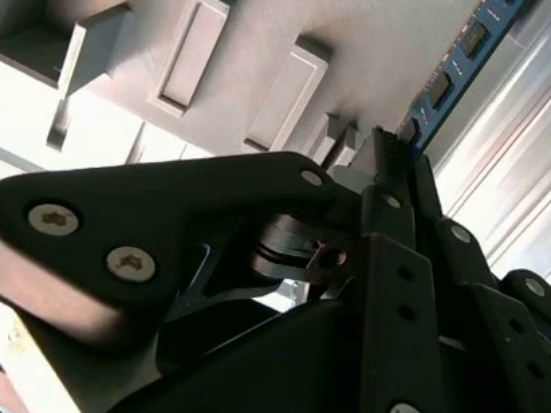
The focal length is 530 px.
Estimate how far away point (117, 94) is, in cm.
25.4
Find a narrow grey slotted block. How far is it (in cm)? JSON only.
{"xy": [203, 19], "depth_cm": 22.6}
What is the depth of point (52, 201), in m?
0.08
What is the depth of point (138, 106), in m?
0.26
